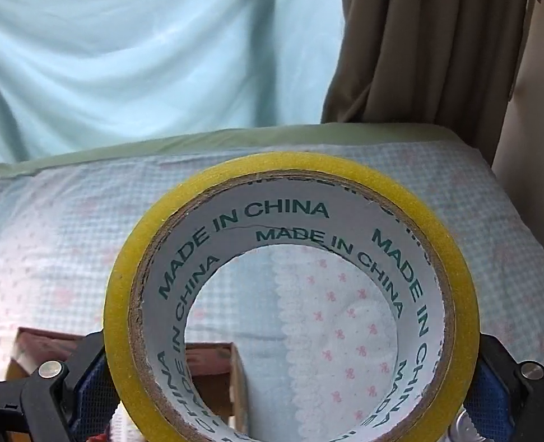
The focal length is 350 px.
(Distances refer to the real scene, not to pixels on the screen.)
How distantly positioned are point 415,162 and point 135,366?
0.737 m

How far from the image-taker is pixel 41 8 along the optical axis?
63.5 cm

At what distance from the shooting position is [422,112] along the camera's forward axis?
752 millimetres

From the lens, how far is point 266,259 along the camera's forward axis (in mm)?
559

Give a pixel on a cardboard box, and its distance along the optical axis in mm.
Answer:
(237, 381), 345 mm

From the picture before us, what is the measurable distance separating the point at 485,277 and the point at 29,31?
1225mm

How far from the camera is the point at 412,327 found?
0.296 feet

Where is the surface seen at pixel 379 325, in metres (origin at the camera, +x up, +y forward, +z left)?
(-0.154, 0.468, -0.154)

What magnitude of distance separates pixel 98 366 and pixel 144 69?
902mm

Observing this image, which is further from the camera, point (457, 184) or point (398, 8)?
point (457, 184)

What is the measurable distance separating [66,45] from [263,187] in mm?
957

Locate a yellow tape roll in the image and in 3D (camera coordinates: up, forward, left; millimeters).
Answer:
(293, 325), at (-150, 477, -29)

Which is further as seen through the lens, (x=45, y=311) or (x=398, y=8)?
(x=398, y=8)

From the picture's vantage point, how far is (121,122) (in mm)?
892

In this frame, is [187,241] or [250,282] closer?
[187,241]

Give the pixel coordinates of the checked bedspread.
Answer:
[489, 252]

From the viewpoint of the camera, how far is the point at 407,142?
0.748m

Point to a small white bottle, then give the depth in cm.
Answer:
(128,440), 32.4 cm

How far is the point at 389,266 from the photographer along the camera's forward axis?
0.318 ft

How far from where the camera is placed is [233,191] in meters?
0.091

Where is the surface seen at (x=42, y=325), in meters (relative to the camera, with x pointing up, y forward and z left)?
(-0.178, 0.463, 0.387)
